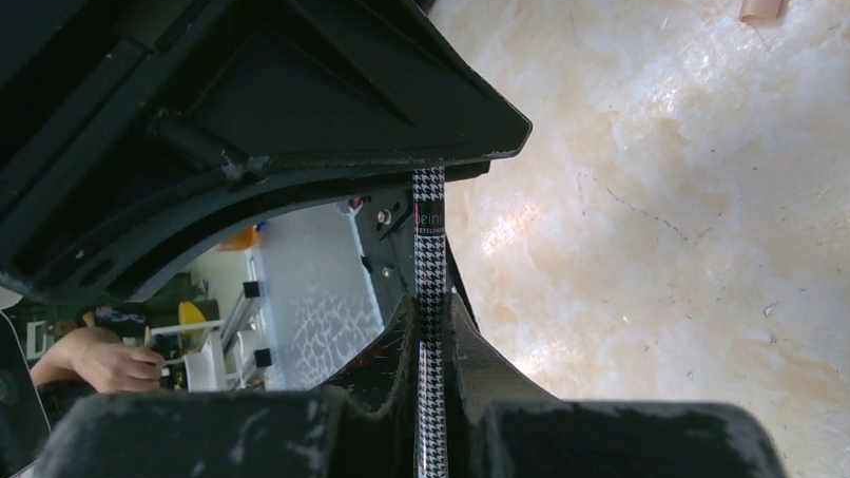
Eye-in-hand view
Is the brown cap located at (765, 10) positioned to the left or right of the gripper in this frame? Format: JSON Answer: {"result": "right"}
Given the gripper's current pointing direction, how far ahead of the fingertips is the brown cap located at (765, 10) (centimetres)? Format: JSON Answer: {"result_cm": 10}
